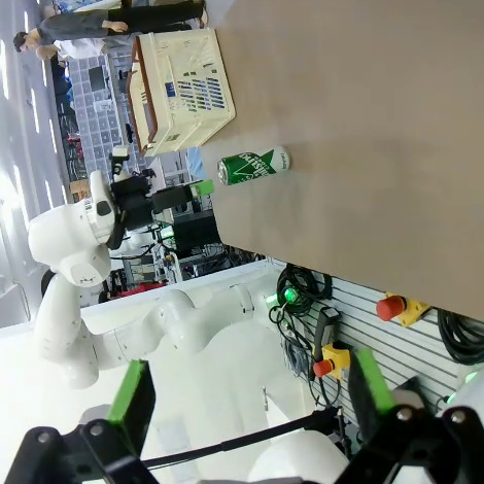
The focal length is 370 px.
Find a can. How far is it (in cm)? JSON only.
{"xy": [237, 169], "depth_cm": 64.3}
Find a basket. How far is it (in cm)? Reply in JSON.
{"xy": [177, 88], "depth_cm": 80.1}
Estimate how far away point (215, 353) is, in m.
2.105
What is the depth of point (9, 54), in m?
4.354
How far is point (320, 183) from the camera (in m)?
0.587
